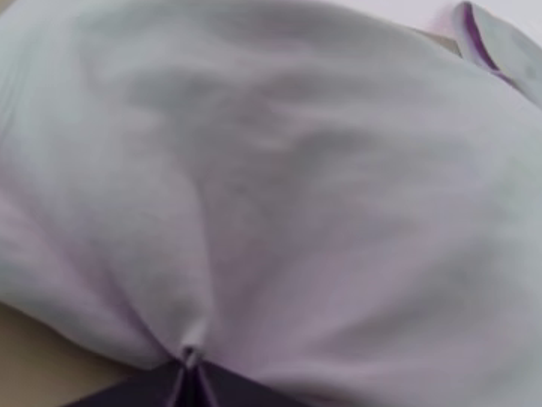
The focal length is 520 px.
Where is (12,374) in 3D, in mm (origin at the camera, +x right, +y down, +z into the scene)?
(-56, 38, 100)

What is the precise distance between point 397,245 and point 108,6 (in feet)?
0.358

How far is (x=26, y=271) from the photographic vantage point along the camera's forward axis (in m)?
0.104

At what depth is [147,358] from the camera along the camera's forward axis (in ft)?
0.360

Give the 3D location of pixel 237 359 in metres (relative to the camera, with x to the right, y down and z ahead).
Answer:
(-0.007, 0.036, 0.115)

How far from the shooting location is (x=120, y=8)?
0.146 m

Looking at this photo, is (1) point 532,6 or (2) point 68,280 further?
(1) point 532,6

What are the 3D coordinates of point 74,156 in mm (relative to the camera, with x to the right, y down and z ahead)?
(-48, -12, 121)

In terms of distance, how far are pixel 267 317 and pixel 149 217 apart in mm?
37

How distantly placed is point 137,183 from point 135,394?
0.058 meters

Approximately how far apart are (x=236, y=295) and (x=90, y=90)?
0.219 feet

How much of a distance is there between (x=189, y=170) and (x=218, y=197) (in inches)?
0.40

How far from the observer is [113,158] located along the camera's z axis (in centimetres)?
12.4

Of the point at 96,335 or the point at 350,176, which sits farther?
the point at 350,176

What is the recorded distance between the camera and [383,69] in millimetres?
170

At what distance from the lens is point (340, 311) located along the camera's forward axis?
125mm

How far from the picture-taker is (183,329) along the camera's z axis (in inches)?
4.36

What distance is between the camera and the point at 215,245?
12.6cm

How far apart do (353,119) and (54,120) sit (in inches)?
3.43

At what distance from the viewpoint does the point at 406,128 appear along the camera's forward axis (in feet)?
0.530

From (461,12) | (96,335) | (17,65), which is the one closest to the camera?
(96,335)

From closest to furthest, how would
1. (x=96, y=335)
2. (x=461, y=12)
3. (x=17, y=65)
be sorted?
(x=96, y=335), (x=17, y=65), (x=461, y=12)

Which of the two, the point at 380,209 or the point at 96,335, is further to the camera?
the point at 380,209
